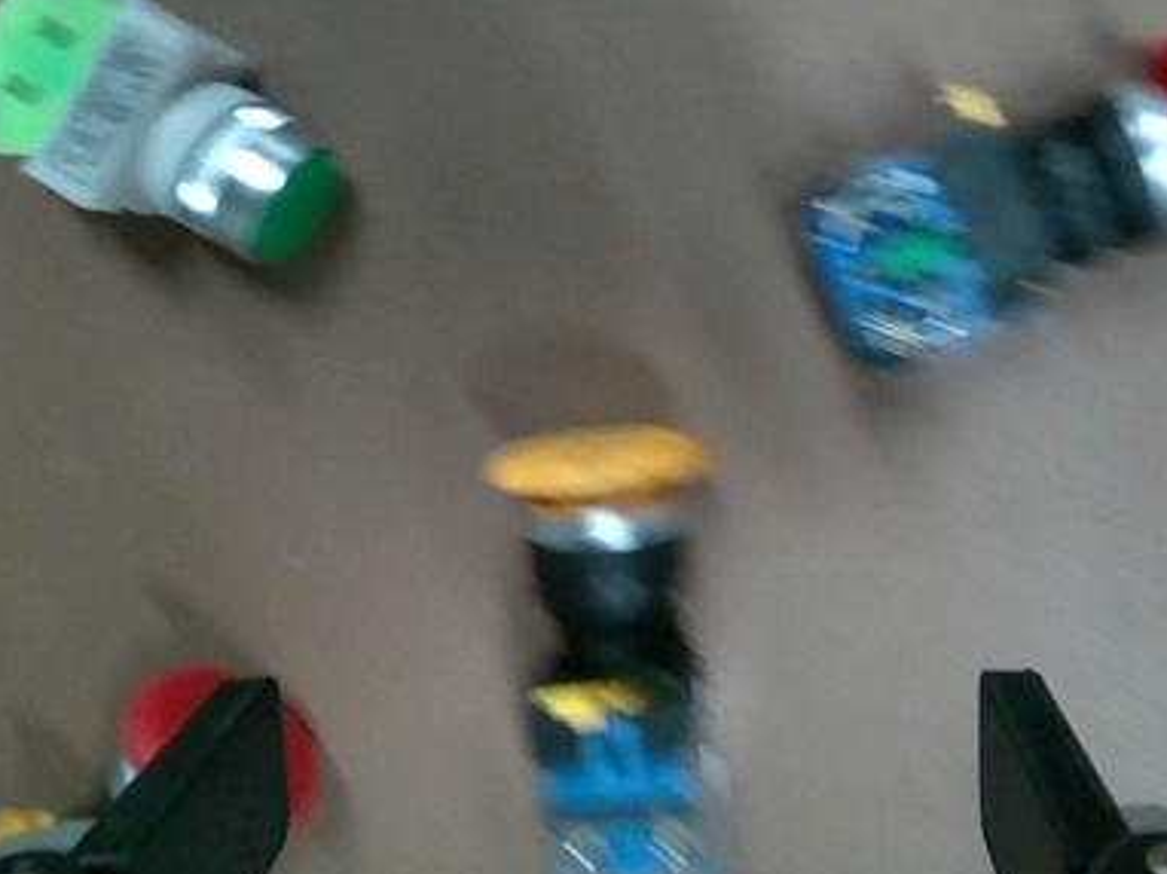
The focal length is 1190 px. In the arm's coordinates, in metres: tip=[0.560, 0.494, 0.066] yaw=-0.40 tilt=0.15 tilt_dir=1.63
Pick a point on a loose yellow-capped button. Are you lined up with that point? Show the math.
Loose yellow-capped button: pixel (606, 627)
Going straight down, the gripper lands at: (660, 615)
Gap right in the picture ≈ -0.009 m
Gap up in the picture ≈ -0.002 m
Picture right, in the arm's axes = (cos(yaw), sin(yaw)) = (cos(-0.40), sin(-0.40)) = (0.921, -0.389)
Picture up, in the arm's axes = (-sin(yaw), cos(yaw)) = (0.389, 0.921)
Move = gap right * picture right + gap up * picture up = -0.009 * (0.921, -0.389) + (-0.002) * (0.389, 0.921) = (-0.009, 0.002) m
Target = tip + move = (0.560, 0.494) + (-0.009, 0.002) = (0.551, 0.496) m
Distance to move = sqrt((-0.009)^2 + 0.002^2) = 0.009 m
Lined up (within 0.02 m)? 0.009 < 0.02, so yes
